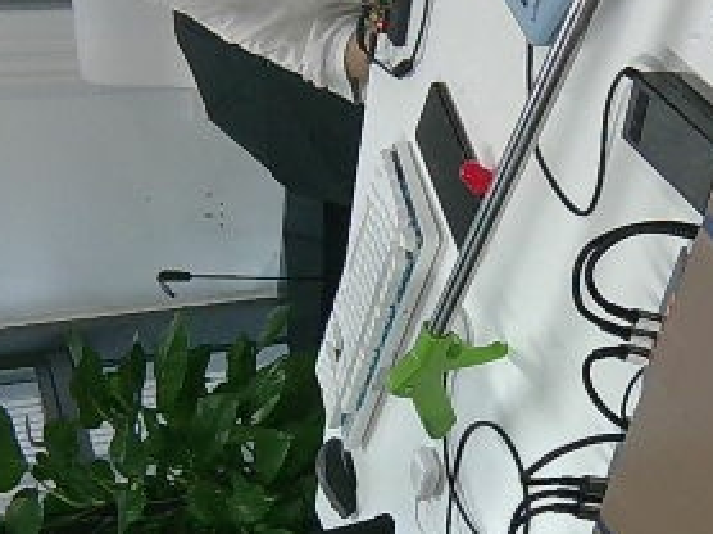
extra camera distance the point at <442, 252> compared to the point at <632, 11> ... 34.7 cm.
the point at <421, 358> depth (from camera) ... 98.2 cm.
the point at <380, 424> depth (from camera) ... 139.9 cm.
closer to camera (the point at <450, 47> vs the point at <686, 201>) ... The point at <686, 201>.
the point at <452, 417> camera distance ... 106.7 cm.
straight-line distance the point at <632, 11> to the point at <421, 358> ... 33.2 cm.
